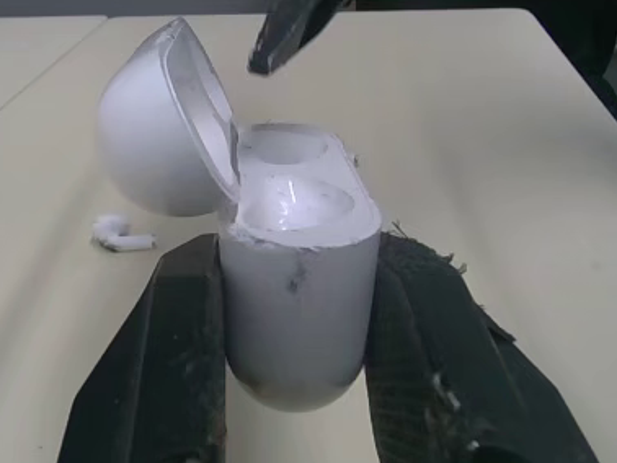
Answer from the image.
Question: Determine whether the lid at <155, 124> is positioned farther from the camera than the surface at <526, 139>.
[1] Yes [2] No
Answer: 2

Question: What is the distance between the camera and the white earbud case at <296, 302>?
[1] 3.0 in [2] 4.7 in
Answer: 1

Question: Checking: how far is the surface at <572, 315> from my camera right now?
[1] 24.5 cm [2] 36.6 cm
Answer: 1

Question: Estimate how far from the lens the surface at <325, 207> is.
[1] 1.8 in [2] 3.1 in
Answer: 2

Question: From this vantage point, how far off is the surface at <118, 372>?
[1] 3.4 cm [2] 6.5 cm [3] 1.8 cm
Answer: 2

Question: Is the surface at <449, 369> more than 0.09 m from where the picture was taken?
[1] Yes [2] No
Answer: 2

